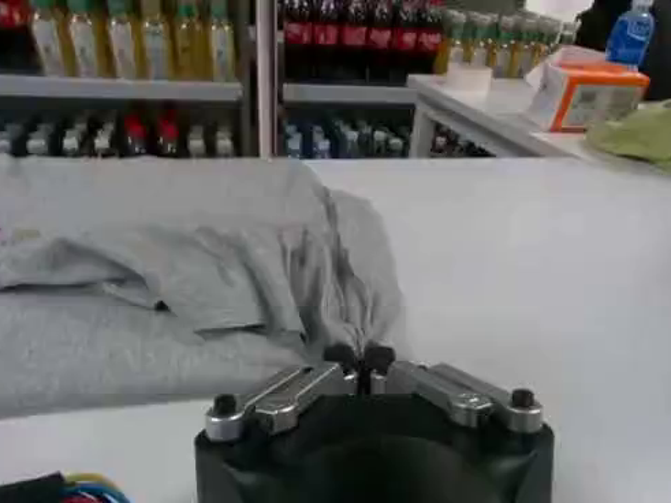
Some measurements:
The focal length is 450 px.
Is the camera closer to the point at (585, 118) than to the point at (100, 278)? no
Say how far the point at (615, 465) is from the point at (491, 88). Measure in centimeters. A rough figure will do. Just about 98 cm.
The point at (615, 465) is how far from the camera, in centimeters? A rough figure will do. 18 cm.
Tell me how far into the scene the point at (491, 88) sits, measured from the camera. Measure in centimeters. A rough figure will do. Roughly 102 cm from the viewpoint.
